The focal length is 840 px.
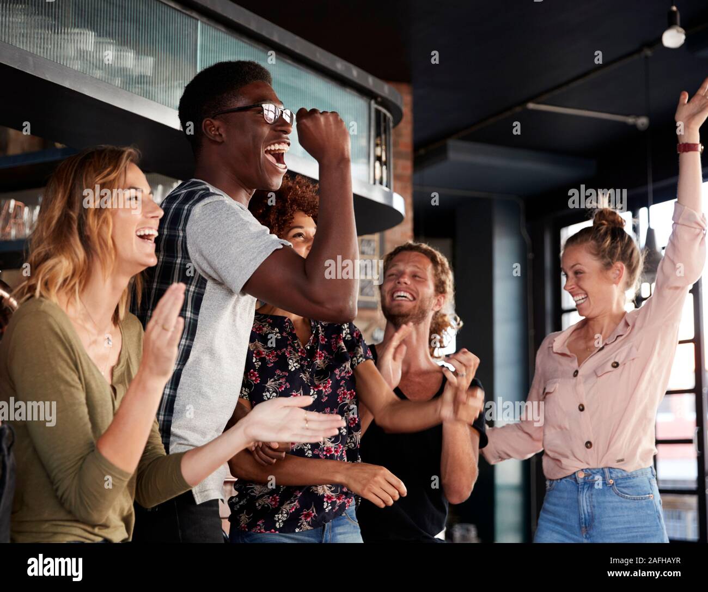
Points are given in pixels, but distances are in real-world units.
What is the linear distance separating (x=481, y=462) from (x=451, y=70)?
3.75 metres

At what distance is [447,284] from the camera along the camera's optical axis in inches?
96.1

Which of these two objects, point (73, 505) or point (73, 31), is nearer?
point (73, 505)

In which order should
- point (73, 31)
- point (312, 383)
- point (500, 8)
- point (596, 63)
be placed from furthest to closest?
point (596, 63) > point (500, 8) > point (73, 31) > point (312, 383)

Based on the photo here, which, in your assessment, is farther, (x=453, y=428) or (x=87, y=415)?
(x=453, y=428)

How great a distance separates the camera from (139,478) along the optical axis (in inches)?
51.4

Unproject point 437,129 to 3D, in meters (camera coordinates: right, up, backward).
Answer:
(0.64, 1.27, -6.37)

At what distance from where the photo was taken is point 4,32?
8.64ft

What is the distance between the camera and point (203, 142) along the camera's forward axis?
5.22 ft

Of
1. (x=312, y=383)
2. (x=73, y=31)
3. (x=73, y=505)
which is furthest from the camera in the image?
(x=73, y=31)

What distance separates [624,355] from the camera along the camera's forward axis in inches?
78.5

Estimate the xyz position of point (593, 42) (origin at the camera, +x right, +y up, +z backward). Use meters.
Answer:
(1.38, 1.46, -4.81)

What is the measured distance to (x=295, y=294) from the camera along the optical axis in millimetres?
1335

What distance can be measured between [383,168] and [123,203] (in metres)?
3.11

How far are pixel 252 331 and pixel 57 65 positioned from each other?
4.57 ft

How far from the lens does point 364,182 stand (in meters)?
4.01

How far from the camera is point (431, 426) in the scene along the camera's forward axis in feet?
6.55

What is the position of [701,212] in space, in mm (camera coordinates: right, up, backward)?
(794, 191, -1915)

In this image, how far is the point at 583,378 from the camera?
2.03 metres

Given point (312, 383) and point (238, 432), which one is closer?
point (238, 432)

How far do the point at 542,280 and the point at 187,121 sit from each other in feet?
20.8

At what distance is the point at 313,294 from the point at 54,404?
417 millimetres
